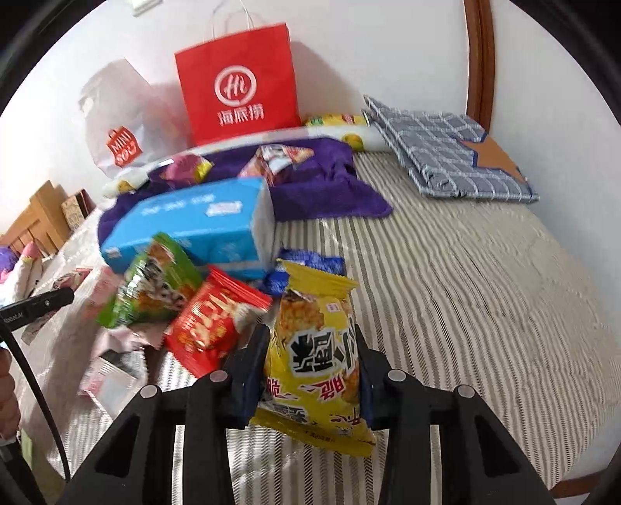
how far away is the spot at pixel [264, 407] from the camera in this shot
8.4 cm
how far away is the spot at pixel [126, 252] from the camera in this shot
15.8 cm
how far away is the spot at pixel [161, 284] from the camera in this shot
13.7 cm
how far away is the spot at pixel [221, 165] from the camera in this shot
38.1 cm
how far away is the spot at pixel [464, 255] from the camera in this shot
19.3 cm
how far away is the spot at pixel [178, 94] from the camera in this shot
40.6 cm
